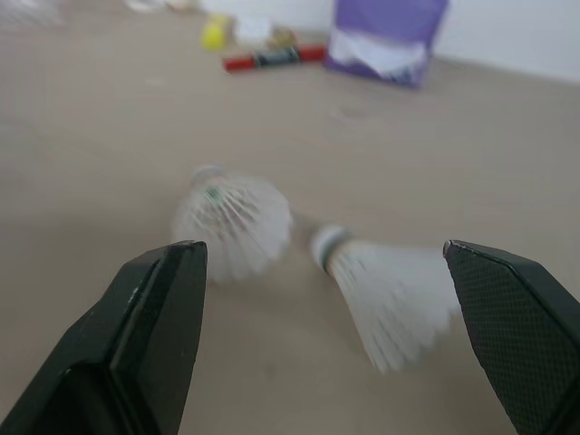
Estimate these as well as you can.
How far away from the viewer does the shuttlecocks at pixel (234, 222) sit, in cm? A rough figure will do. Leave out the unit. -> 21
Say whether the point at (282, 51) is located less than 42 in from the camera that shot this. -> Yes
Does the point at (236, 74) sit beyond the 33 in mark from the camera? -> No
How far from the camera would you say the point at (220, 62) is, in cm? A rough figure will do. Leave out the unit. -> 46
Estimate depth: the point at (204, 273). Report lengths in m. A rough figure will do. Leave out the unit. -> 0.10
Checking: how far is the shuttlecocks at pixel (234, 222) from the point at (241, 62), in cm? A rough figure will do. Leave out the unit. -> 30
